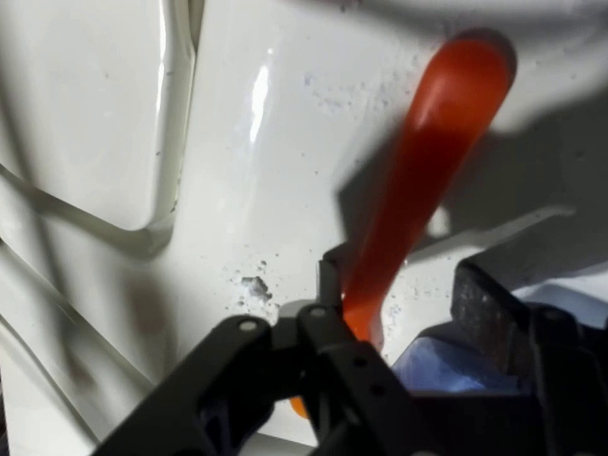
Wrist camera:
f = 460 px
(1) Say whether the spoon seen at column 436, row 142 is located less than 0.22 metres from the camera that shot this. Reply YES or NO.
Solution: YES
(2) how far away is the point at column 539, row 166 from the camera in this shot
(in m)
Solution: approx. 0.14 metres
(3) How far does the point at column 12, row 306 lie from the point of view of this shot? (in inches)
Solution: approx. 12 inches
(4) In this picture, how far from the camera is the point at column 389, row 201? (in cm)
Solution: approx. 14 centimetres
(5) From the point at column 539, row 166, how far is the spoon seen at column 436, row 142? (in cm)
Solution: approx. 4 centimetres
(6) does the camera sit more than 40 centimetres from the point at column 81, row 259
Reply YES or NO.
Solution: NO
